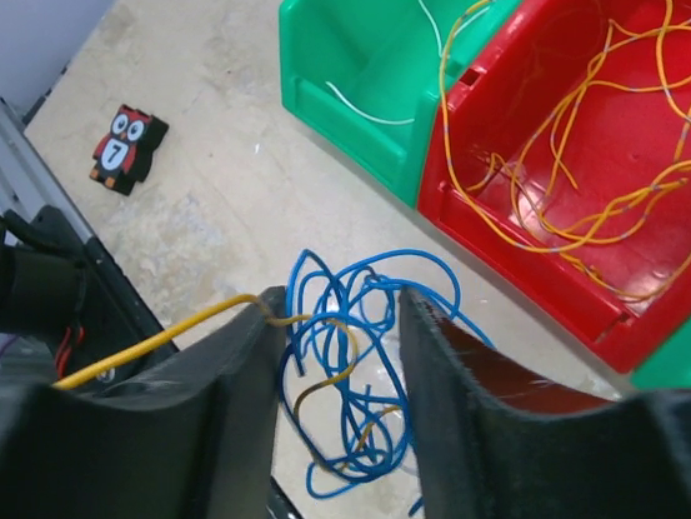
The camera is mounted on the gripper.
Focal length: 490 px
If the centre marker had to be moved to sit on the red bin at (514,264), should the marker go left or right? right
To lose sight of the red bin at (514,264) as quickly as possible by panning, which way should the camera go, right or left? left
